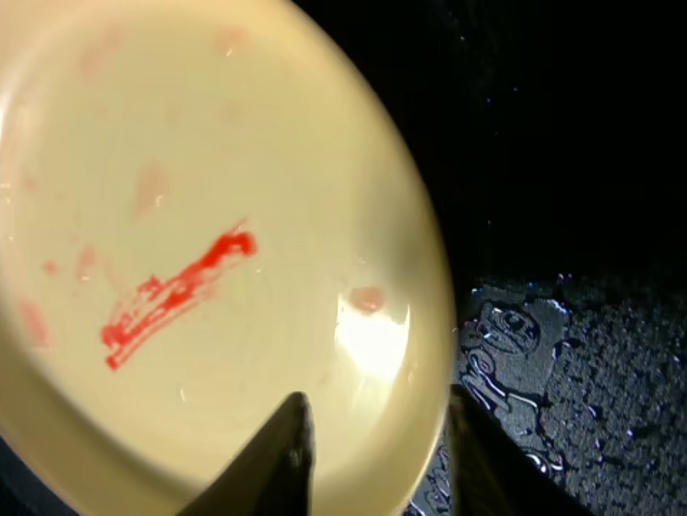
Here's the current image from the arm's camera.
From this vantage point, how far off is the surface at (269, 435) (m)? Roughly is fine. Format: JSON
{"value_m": 0.07}

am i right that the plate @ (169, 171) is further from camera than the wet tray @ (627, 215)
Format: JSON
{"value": true}

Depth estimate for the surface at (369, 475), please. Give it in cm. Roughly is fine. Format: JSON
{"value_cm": 13}

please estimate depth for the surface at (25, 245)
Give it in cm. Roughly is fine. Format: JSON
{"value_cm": 17}

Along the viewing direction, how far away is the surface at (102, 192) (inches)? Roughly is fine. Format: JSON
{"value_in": 6}

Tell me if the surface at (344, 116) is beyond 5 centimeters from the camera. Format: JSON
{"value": true}

